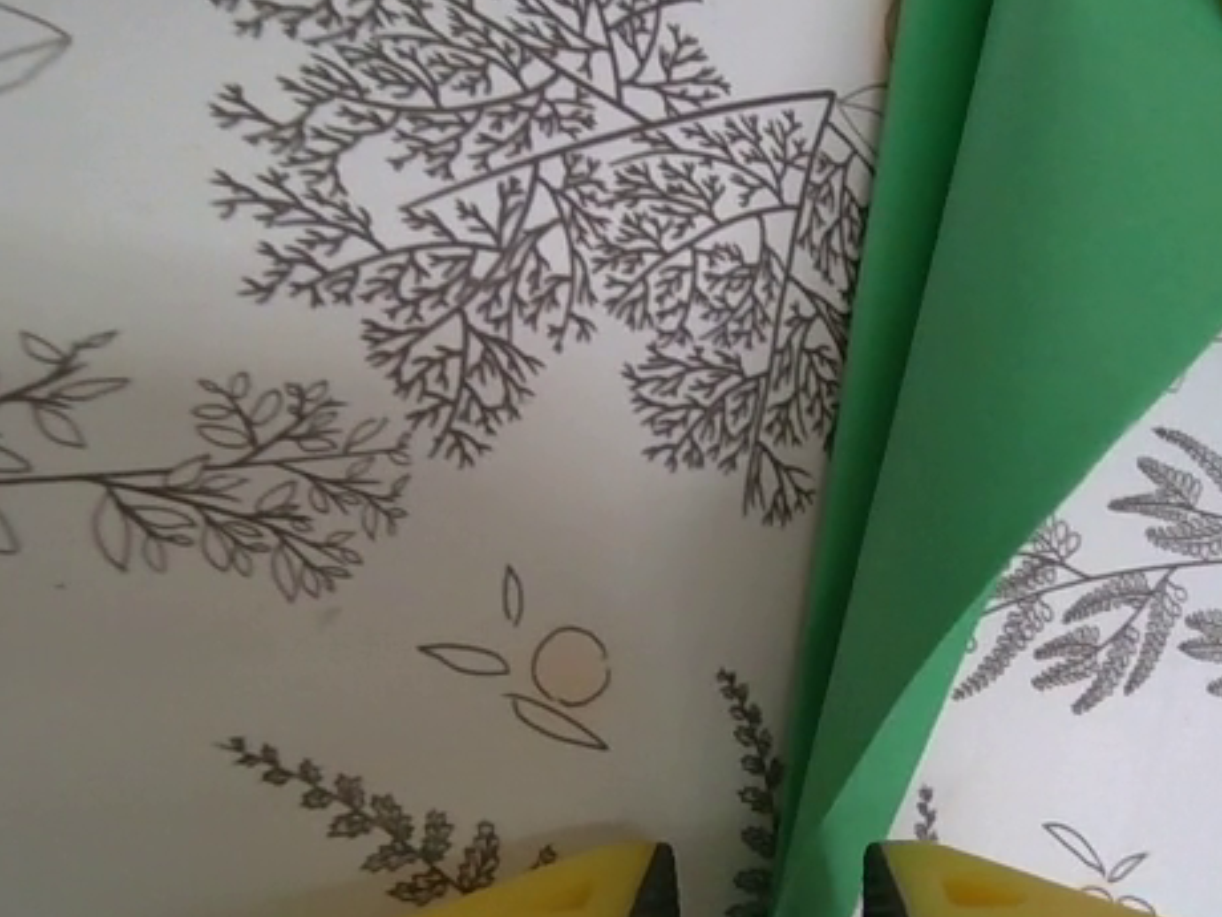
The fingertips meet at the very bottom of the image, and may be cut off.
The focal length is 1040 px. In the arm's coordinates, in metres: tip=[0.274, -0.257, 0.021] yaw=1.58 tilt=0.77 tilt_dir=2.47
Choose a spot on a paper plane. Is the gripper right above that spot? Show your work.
Paper plane: pixel (1061, 320)
Where the gripper would land: (727, 869)
Offset right in the picture ~ 0.022 m
Offset up in the picture ~ 0.052 m
Picture right, in the arm's axes = (cos(yaw), sin(yaw)) = (cos(1.58), sin(1.58)) = (-0.009, 1.000)
Picture up, in the arm's axes = (-sin(yaw), cos(yaw)) = (-1.000, -0.009)
Move = offset right * picture right + offset up * picture up = 0.022 * (-0.009, 1.000) + 0.052 * (-1.000, -0.009) = (-0.052, 0.022) m
Target = tip + move = (0.274, -0.257) + (-0.052, 0.022) = (0.222, -0.235) m
Distance to move = sqrt((-0.052)**2 + 0.022**2) = 0.056 m
Lined up (within 0.02 m)? 0.056 >= 0.02, so no
